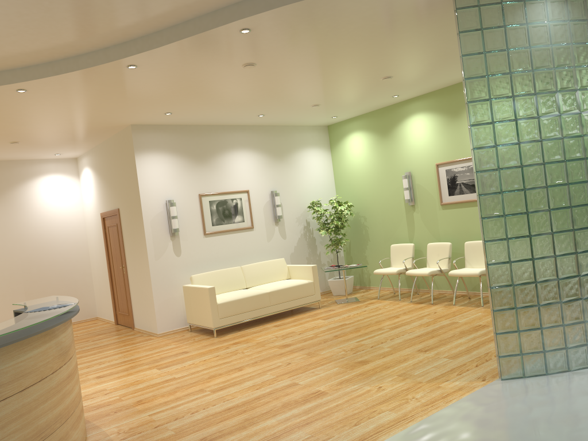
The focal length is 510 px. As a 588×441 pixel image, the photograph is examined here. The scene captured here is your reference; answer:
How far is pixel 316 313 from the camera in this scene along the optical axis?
8.28m

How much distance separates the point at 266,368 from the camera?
5572 millimetres

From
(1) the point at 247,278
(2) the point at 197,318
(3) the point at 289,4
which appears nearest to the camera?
(3) the point at 289,4

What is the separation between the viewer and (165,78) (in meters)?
5.76

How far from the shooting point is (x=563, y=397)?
387cm

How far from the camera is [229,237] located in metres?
8.86

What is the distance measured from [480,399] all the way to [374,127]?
623cm

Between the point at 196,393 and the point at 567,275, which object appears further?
the point at 196,393

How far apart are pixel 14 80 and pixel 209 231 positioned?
13.1 ft

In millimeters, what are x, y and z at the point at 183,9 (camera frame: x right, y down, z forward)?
(-947, -1808, 4362)

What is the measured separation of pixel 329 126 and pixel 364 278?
124 inches

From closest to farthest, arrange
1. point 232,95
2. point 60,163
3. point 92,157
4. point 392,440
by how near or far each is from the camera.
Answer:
point 392,440 < point 232,95 < point 92,157 < point 60,163

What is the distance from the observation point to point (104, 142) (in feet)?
29.5

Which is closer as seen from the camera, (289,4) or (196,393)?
(289,4)

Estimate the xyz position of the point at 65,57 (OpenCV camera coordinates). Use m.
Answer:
(-2.30, -1.65, 5.13)

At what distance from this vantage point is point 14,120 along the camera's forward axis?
22.2 ft

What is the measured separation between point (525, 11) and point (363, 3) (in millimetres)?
1384

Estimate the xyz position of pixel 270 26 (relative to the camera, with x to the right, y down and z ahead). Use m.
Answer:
(-0.21, -1.75, 4.61)

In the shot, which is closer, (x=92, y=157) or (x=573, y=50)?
(x=573, y=50)

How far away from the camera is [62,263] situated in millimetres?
10186

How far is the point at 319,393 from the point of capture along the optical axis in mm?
4627

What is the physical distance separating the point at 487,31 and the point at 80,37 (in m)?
3.62

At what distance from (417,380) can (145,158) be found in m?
5.44
